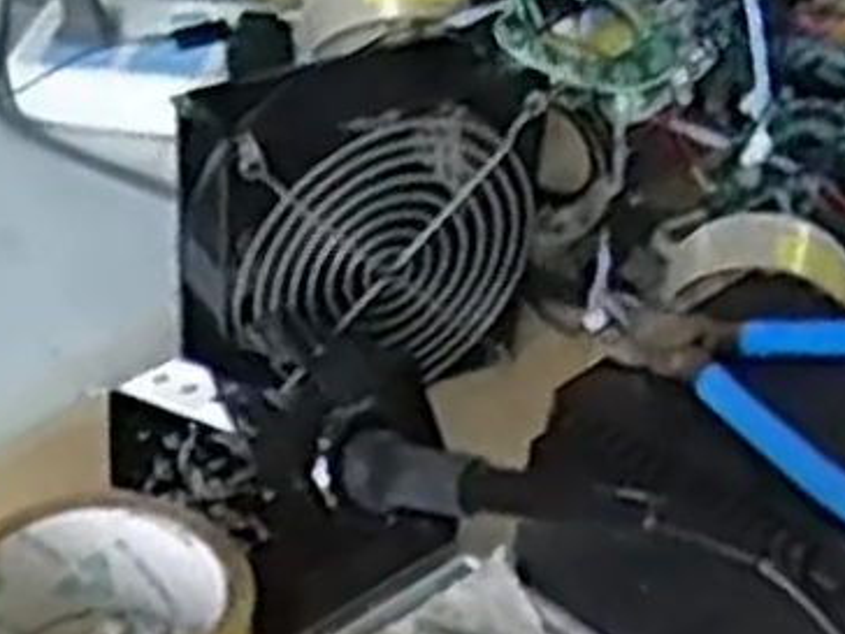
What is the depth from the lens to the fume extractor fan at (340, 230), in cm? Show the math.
Opposite edges: (178, 209), (539, 209)
Real size across the line of sight ≈ 12.4 cm
Apparent size = 539 − 178 = 361 px
Focal length ≈ 1760 px
Distance from the camera = focal length × real size / apparent size = 1760 × 12.4 / 361 = 60.5 cm
